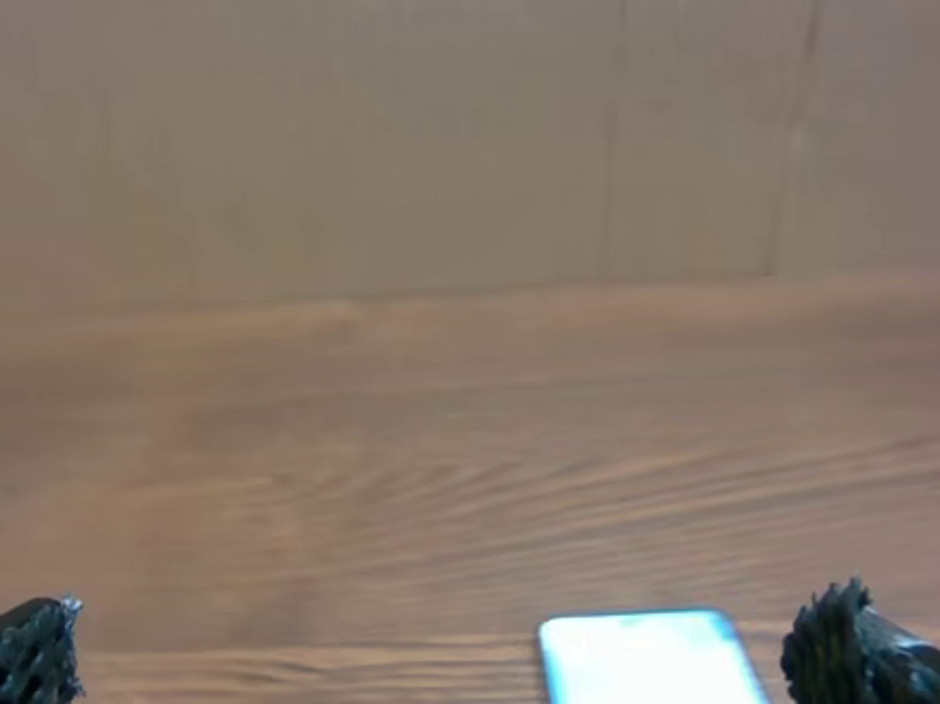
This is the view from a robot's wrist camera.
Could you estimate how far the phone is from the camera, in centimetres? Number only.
26.6
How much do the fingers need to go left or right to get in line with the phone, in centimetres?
right: 9.4
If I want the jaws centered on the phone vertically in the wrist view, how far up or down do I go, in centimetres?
down: 15.1
